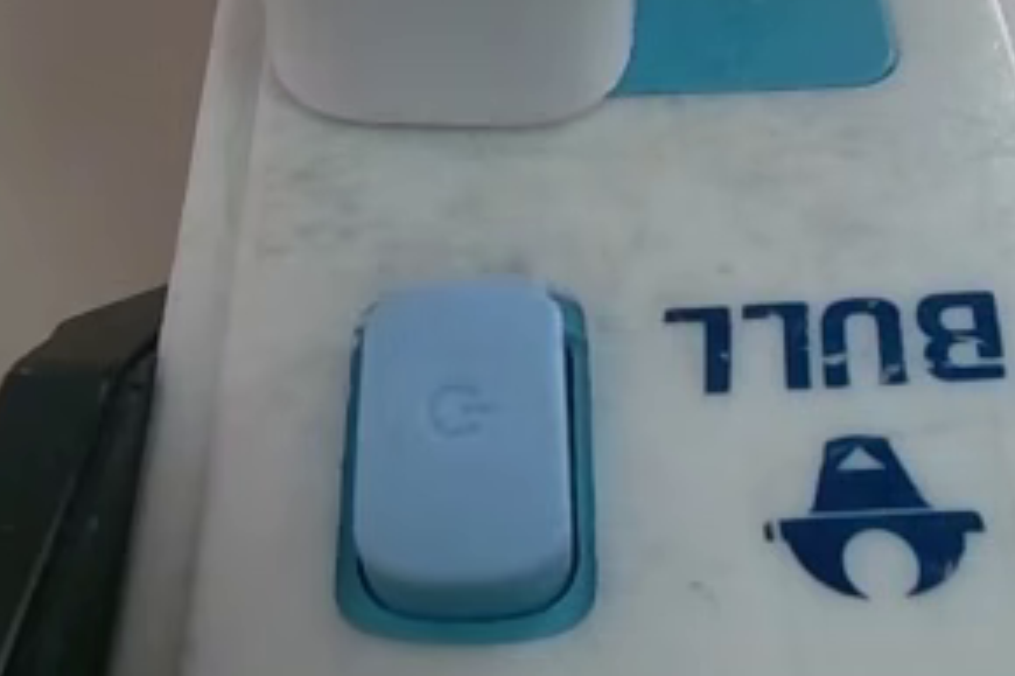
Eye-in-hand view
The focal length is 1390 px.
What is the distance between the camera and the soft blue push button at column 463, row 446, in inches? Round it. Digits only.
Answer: 3
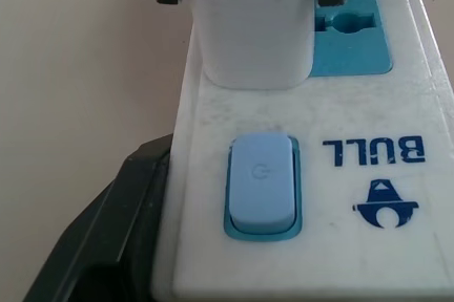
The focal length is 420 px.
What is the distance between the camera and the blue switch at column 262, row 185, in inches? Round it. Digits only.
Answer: 3
